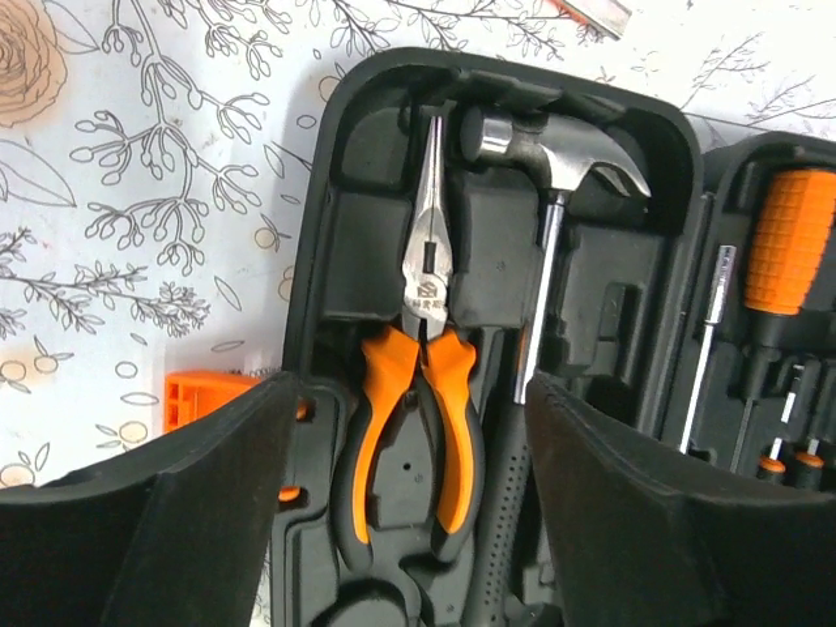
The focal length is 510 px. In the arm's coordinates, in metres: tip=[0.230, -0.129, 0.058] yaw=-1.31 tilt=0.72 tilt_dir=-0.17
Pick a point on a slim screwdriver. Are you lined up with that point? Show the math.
Slim screwdriver: at (797, 216)
Spot straight below the gripper: (385, 359)
Offset right in the picture ≈ 0.180 m
Offset up in the picture ≈ 0.046 m
Picture right, in the arm's axes = (cos(yaw), sin(yaw)) = (cos(-1.31), sin(-1.31)) = (0.258, -0.966)
Picture up, in the arm's axes = (-sin(yaw), cos(yaw)) = (0.966, 0.258)
Move = offset right * picture right + offset up * picture up = 0.180 * (0.258, -0.966) + 0.046 * (0.966, 0.258) = (0.091, -0.162) m
Goal = tip + move = (0.230, -0.129) + (0.091, -0.162) = (0.321, -0.291) m
Length of the move = sqrt(0.091^2 + (-0.162)^2) = 0.186 m
Lined up (within 0.02 m)? 0.186 >= 0.02, so no
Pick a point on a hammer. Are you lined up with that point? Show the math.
Hammer: at (555, 149)
Spot straight below the gripper: (385, 359)
Offset right in the picture ≈ 0.062 m
Offset up in the picture ≈ 0.069 m
Picture right, in the arm's axes = (cos(yaw), sin(yaw)) = (cos(-1.31), sin(-1.31)) = (0.258, -0.966)
Picture up, in the arm's axes = (-sin(yaw), cos(yaw)) = (0.966, 0.258)
Move = offset right * picture right + offset up * picture up = 0.062 * (0.258, -0.966) + 0.069 * (0.966, 0.258) = (0.083, -0.042) m
Goal = tip + move = (0.230, -0.129) + (0.083, -0.042) = (0.313, -0.171) m
Length of the move = sqrt(0.083^2 + (-0.042)^2) = 0.093 m
Lined up (within 0.02 m)? 0.093 >= 0.02, so no
